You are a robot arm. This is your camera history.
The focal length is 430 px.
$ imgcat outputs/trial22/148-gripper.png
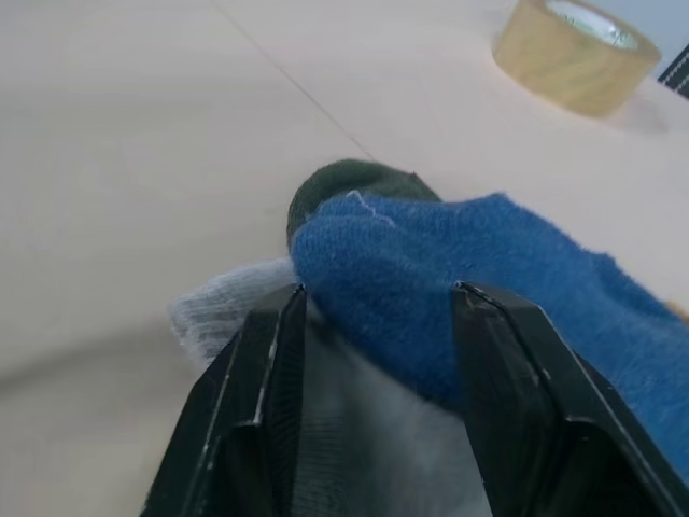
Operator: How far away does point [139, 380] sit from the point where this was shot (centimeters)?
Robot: 10 cm
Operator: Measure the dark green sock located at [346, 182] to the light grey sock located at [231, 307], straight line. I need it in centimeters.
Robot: 8 cm
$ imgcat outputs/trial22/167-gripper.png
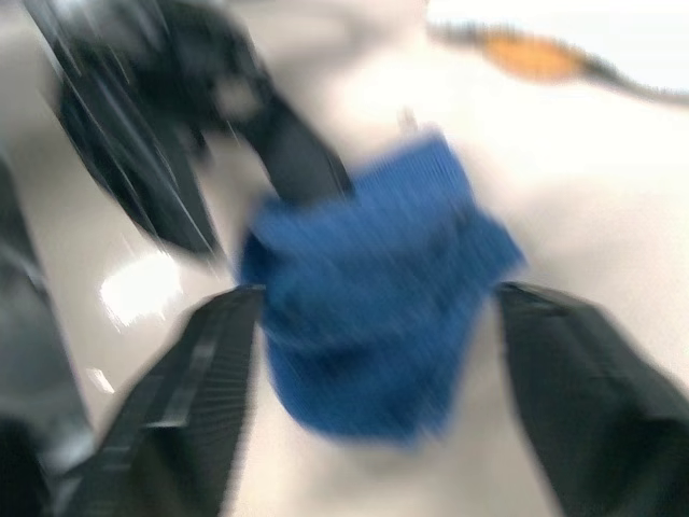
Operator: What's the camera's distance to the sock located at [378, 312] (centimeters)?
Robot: 14 cm
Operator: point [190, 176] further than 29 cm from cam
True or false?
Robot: False
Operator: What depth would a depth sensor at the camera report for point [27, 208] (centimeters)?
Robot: 23 cm
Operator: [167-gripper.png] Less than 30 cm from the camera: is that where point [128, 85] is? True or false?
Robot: True
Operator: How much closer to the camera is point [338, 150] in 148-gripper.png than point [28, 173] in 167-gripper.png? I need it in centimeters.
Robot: 5 cm
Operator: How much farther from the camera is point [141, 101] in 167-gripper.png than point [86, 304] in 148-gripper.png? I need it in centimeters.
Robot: 3 cm
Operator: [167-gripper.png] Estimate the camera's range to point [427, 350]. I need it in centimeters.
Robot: 14 cm
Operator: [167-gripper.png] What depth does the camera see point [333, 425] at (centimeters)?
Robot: 13 cm
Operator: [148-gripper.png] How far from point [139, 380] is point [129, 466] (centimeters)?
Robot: 2 cm
